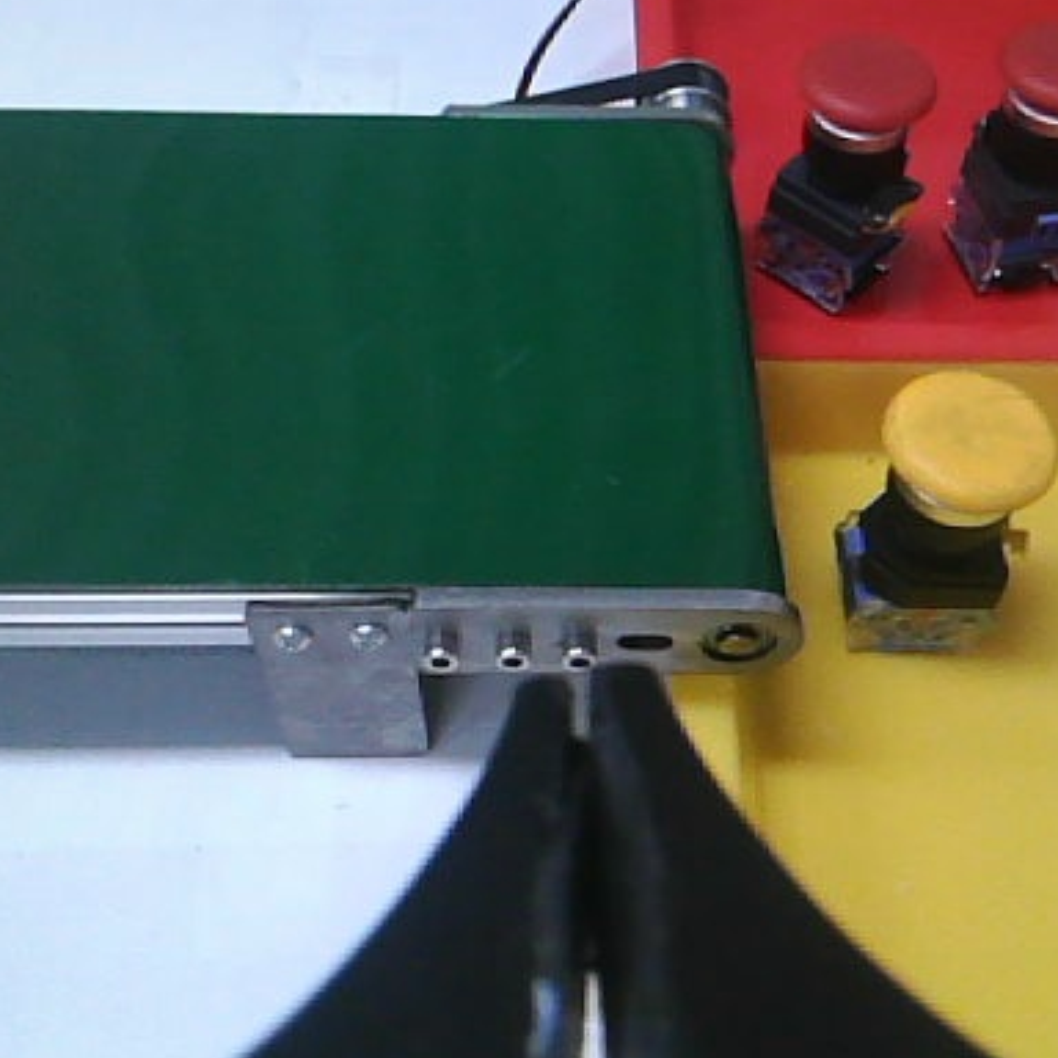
Q: Any idea how wide the large round red button @ column 869, row 84 is? (in cm) Write numbers in words.
A: four centimetres
